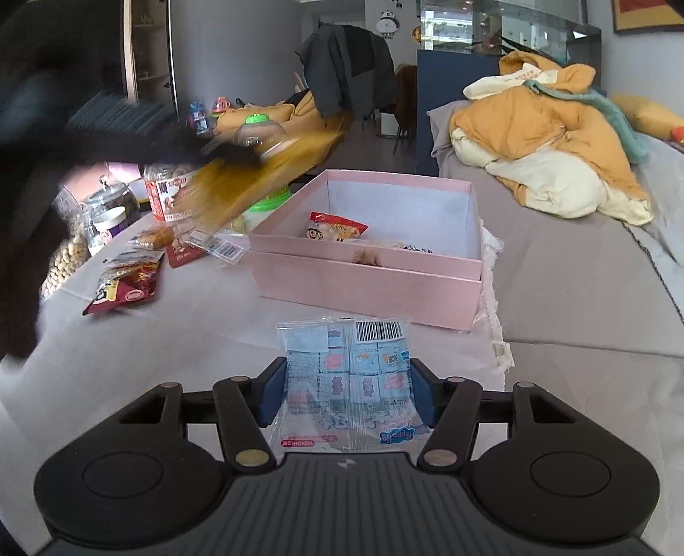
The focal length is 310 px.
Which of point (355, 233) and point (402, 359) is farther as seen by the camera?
point (355, 233)

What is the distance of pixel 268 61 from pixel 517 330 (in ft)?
14.542

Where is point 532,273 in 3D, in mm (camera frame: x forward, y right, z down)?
(466, 309, -23)

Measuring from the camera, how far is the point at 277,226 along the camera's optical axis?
321mm

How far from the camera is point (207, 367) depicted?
230 mm

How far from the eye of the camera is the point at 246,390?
3.69 inches

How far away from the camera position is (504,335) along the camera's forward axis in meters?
0.381

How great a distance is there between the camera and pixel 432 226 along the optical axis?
1.312 ft

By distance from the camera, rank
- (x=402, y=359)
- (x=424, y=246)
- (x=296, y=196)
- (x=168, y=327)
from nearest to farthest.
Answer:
(x=402, y=359) < (x=168, y=327) < (x=296, y=196) < (x=424, y=246)

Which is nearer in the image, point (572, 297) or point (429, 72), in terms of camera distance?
point (572, 297)

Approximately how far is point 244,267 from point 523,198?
0.648 meters

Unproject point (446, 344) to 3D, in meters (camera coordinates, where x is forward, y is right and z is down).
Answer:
(0.244, 0.081, 0.046)

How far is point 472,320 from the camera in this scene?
245mm

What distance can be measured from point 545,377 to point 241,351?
32.5 centimetres

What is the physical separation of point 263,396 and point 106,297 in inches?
11.99

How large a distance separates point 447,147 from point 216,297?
46.24 inches

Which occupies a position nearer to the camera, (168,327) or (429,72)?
(168,327)

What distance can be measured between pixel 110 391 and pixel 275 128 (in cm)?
40.8

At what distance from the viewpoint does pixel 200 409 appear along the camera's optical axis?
8.1cm

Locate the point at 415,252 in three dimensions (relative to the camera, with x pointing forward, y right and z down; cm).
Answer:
(23.4, 5.2, -2.7)

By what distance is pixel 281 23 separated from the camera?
10.819 ft

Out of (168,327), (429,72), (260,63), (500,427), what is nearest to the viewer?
(500,427)

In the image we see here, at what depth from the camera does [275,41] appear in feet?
10.939
